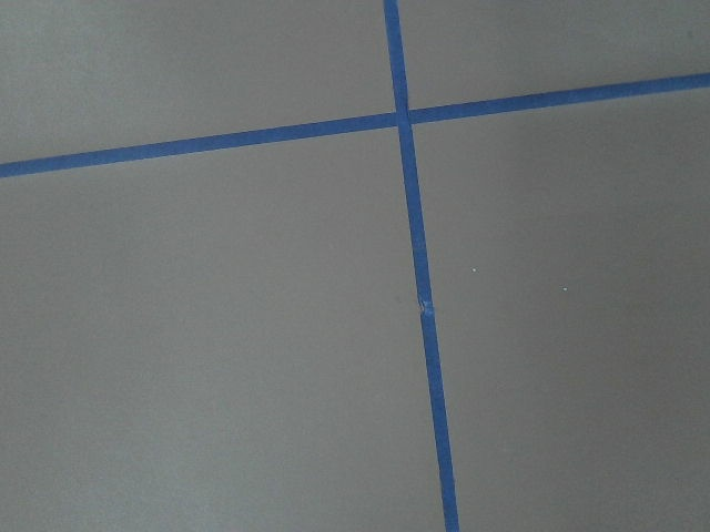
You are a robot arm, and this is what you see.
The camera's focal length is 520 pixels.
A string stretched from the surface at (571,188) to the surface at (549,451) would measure 0.190 m.
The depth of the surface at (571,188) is 0.365 m.
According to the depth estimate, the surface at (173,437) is 0.381 m from the camera.
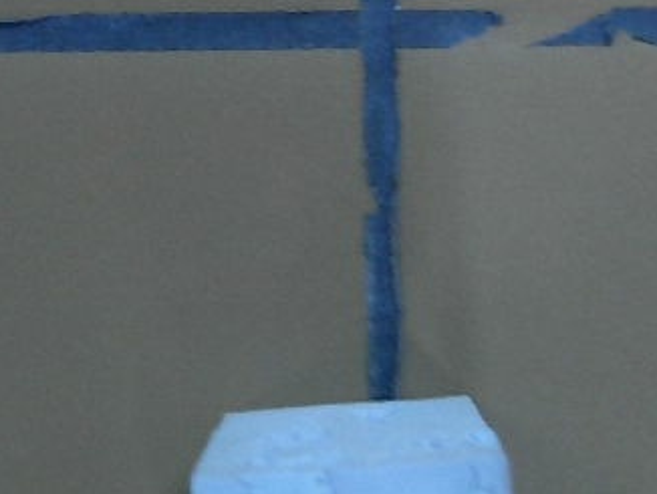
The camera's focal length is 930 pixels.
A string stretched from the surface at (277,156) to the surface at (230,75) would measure 0.024 m.
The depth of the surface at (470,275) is 0.240 m.
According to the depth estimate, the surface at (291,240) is 0.239 m from the camera.
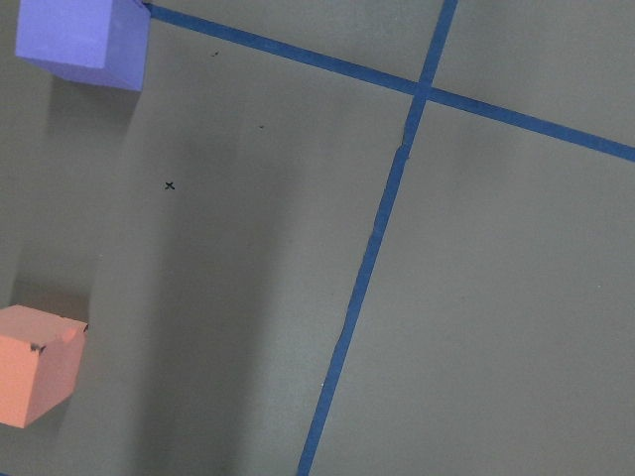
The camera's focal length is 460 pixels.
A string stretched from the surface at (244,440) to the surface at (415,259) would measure 0.200 m.
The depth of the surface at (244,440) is 0.370 m.
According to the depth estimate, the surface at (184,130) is 0.353 m from the camera.
